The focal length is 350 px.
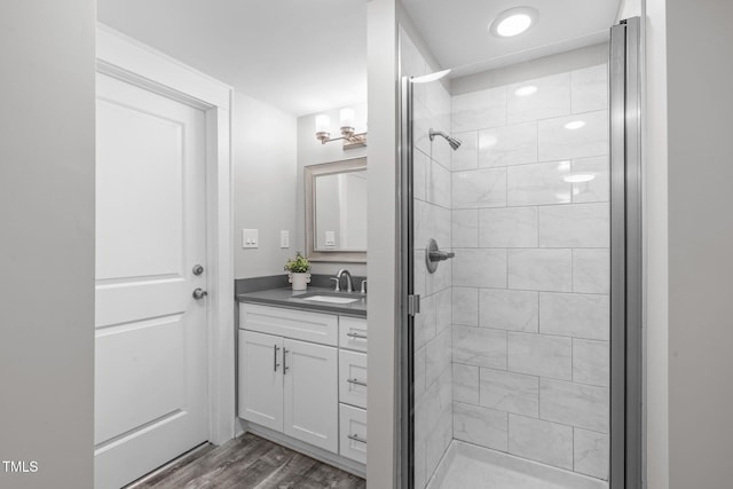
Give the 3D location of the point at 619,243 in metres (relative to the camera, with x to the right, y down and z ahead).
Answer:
(0.78, 0.00, 1.08)

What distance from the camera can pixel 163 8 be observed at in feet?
4.90

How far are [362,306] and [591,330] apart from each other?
1.06m

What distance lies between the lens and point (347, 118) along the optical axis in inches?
93.2

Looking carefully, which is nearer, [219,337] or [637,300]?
[637,300]

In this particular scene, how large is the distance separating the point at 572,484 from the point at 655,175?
1.09 m

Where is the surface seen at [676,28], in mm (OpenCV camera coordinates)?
(745, -520, 841)

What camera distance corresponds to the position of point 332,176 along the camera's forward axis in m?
2.60

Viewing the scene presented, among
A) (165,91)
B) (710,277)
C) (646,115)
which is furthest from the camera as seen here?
(165,91)

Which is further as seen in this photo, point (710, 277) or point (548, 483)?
point (548, 483)

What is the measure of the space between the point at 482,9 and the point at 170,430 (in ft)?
8.51

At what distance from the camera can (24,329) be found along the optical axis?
606mm

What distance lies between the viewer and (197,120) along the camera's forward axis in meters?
2.15

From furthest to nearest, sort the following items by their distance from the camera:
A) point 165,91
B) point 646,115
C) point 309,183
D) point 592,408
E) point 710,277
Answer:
point 309,183 → point 165,91 → point 592,408 → point 646,115 → point 710,277

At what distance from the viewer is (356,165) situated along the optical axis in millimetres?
2488

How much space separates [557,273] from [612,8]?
1116 millimetres

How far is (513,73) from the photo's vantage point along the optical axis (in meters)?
1.27

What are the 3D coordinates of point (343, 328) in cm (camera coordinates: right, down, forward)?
(-12, 44, 184)

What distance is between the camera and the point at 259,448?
6.88 ft

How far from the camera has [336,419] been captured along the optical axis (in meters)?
1.86

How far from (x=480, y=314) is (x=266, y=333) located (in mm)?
1328

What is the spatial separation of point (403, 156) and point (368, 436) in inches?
44.6

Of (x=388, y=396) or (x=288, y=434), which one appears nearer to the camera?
(x=388, y=396)
